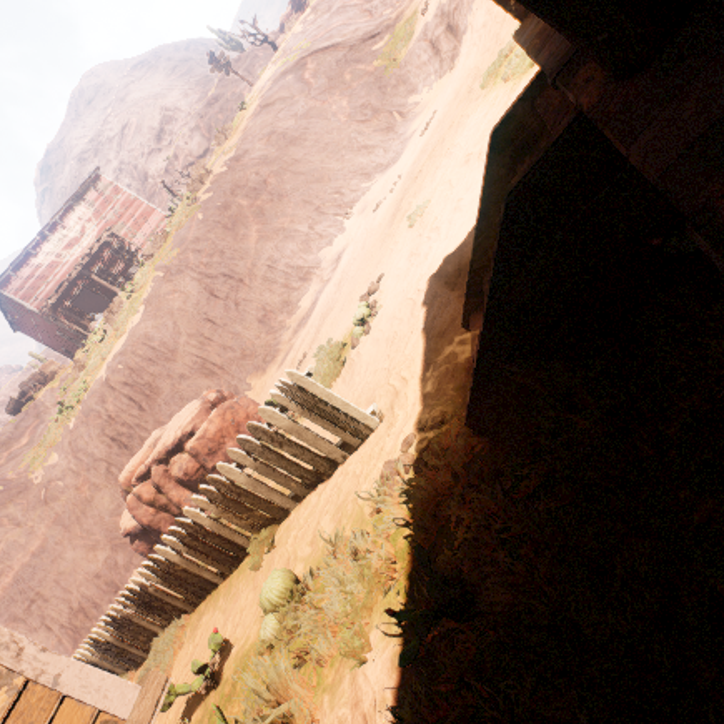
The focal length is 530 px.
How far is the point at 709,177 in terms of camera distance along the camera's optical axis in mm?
1171

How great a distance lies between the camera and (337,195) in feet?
57.9

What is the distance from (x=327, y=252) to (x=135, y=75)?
65925mm

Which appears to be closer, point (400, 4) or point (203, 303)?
point (203, 303)

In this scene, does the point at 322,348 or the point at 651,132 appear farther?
the point at 322,348

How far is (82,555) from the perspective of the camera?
1587 centimetres

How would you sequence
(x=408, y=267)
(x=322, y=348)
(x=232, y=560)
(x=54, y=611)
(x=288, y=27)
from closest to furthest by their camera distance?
(x=232, y=560)
(x=408, y=267)
(x=322, y=348)
(x=54, y=611)
(x=288, y=27)

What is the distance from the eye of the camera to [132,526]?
40.5 feet

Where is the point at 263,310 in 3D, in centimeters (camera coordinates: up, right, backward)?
(168, -319, -1693)

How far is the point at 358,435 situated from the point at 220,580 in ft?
11.1

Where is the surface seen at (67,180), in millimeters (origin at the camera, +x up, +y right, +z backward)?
(23882, -38816, -67185)

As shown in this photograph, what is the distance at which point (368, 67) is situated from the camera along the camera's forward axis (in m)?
19.9

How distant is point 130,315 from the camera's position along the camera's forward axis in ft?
60.6

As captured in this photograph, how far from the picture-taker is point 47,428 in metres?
21.8

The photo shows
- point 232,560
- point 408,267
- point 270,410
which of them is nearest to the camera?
point 270,410

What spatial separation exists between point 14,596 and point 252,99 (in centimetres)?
2197

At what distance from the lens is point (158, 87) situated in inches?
2451

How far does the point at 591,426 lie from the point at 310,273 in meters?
14.8

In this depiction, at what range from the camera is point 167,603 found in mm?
7673

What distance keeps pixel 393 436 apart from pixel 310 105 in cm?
1876

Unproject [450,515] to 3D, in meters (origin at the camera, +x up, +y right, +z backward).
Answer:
(-0.91, 0.52, -3.27)

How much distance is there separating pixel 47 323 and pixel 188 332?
66.4ft
